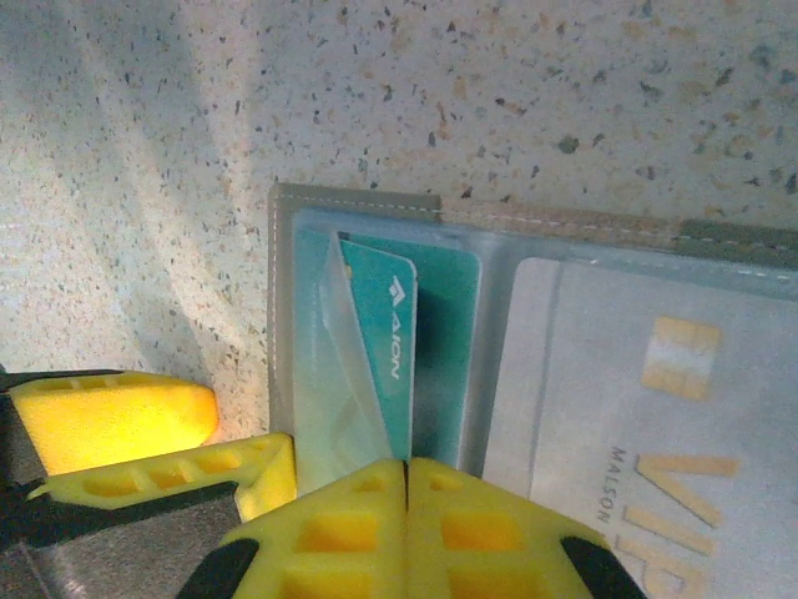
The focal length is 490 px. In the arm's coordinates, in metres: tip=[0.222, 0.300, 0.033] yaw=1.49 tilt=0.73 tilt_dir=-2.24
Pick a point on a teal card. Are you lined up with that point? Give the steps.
Teal card: pixel (383, 286)
Going straight down, the gripper lands at: (464, 451)
Gap right in the image: about -0.015 m
Gap up in the image: about 0.037 m
Image right, in the arm's axes = (cos(yaw), sin(yaw)) = (cos(1.49), sin(1.49)) = (0.081, 0.997)
Image up, in the arm's axes = (-sin(yaw), cos(yaw)) = (-0.997, 0.081)
Move = gap right * image right + gap up * image up = -0.015 * (0.081, 0.997) + 0.037 * (-0.997, 0.081) = (-0.038, -0.012) m
New position = tip + move = (0.222, 0.300) + (-0.038, -0.012) = (0.184, 0.288) m
Length of the move = sqrt((-0.038)^2 + (-0.012)^2) = 0.040 m
Lined up (within 0.02 m)? 0.040 >= 0.02, so no
